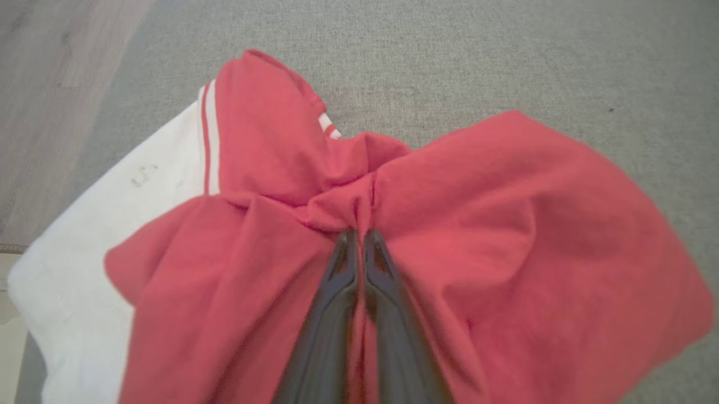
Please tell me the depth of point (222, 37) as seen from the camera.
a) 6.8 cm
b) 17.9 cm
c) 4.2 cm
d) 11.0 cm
b) 17.9 cm

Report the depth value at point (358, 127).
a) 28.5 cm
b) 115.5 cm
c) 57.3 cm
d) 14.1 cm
d) 14.1 cm

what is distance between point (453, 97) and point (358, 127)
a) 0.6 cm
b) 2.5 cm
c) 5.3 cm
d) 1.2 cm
c) 5.3 cm

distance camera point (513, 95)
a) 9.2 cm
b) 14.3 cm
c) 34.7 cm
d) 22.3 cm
b) 14.3 cm

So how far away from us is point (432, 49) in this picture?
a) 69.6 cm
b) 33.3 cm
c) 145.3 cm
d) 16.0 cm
d) 16.0 cm

